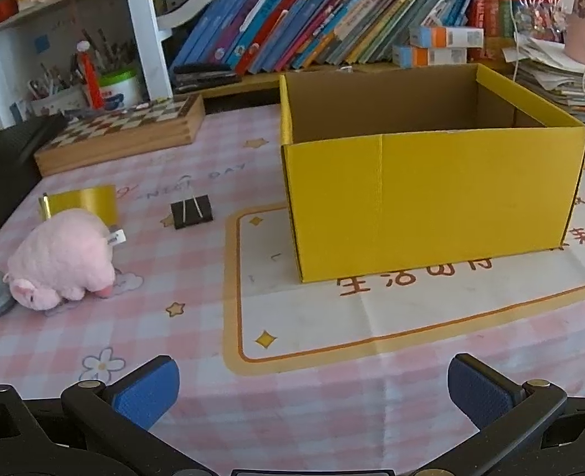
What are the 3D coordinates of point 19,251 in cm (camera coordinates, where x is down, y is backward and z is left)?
(0.9, -31.3, 24.5)

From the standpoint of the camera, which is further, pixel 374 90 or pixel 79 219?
pixel 374 90

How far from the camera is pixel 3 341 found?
0.312 m

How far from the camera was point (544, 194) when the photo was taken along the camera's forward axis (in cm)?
29.1

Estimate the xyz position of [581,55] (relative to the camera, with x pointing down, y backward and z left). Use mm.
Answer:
(-350, -576, -528)

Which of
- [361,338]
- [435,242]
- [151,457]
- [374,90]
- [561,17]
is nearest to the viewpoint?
[151,457]

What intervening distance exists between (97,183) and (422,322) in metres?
0.489

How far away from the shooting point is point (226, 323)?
305 millimetres

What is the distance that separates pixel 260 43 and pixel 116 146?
35.0cm

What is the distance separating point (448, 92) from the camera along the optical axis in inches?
17.63

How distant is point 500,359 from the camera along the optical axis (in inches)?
9.87

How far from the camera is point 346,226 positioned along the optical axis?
0.300m

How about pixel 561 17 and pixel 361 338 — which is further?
pixel 561 17

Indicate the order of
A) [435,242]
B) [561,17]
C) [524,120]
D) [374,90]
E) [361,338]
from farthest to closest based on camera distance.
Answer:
[561,17], [374,90], [524,120], [435,242], [361,338]

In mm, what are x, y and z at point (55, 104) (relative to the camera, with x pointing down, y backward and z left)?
(-316, -820, 557)

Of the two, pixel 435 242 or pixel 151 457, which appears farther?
pixel 435 242

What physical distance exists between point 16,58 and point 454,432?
1.141 meters

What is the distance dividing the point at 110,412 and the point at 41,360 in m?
0.283

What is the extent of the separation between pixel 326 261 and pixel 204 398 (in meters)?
0.138

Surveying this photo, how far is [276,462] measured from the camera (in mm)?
287

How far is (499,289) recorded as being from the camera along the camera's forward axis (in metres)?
0.295

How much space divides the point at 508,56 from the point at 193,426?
2.546 feet

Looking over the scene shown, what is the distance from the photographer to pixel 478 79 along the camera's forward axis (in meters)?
0.431
